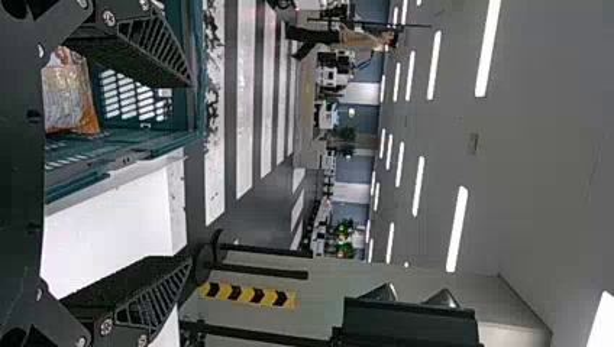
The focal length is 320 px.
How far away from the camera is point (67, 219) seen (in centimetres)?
41.4

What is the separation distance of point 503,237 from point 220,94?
116.71 inches

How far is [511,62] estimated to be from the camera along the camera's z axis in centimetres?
314.2

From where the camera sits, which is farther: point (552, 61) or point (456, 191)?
point (456, 191)

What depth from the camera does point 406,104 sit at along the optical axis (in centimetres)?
845.1

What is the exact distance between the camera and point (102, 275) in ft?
1.59

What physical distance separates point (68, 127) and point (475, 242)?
13.250ft

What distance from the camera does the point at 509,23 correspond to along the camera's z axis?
3.28 meters

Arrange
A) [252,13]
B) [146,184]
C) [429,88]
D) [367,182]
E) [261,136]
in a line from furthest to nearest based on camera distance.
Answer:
[367,182]
[429,88]
[261,136]
[252,13]
[146,184]

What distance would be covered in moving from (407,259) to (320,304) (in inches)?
190.23

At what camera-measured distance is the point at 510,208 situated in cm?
295.0

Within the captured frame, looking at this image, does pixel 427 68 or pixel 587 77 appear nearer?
pixel 587 77

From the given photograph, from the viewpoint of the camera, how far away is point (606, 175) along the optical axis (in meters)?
1.92

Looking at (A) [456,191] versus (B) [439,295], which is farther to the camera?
(A) [456,191]

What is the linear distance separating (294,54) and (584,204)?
480.9 cm

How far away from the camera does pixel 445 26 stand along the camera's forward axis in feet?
17.98

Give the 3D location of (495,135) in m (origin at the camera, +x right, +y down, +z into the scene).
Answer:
(2.025, -0.397, 3.349)

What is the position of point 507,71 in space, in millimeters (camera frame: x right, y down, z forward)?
(2068, -1040, 3214)

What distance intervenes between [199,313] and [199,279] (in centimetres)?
32.8

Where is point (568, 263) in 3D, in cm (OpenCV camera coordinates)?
(181.1, 63.9, 215.7)

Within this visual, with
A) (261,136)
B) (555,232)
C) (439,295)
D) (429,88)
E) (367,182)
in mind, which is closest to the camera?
(439,295)

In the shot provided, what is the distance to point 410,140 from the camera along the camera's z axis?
7648mm

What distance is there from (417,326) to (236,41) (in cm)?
275.9
